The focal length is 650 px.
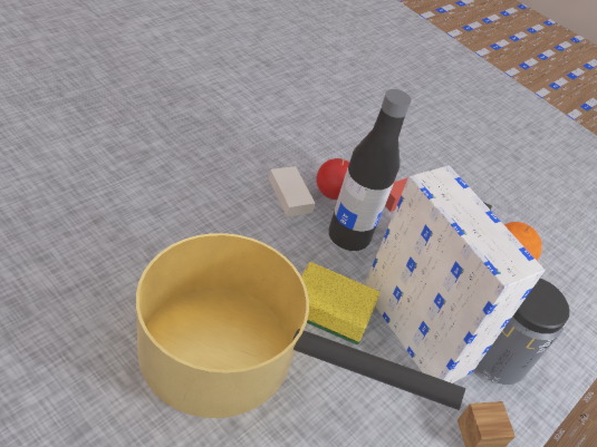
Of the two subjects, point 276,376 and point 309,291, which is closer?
point 276,376

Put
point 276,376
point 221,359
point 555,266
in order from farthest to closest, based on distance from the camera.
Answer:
point 555,266 > point 221,359 > point 276,376

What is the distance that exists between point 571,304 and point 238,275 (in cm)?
45.9

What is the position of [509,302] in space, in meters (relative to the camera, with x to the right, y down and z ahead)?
(0.210, 0.079, 0.631)

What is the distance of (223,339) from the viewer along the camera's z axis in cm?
72.8

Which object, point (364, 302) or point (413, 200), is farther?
point (364, 302)

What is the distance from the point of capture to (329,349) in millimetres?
628

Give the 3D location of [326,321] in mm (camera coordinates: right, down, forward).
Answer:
(32, 114, 749)

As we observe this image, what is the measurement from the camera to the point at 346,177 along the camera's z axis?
79.5cm

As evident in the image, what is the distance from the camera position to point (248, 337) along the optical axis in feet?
2.411

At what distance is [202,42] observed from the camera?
112.2 centimetres

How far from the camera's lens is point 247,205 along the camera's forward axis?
34.61 inches

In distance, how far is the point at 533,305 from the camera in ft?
2.236

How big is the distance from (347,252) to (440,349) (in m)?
0.203

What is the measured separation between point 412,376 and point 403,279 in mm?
151

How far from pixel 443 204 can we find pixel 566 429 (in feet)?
3.795

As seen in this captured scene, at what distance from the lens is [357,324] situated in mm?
733

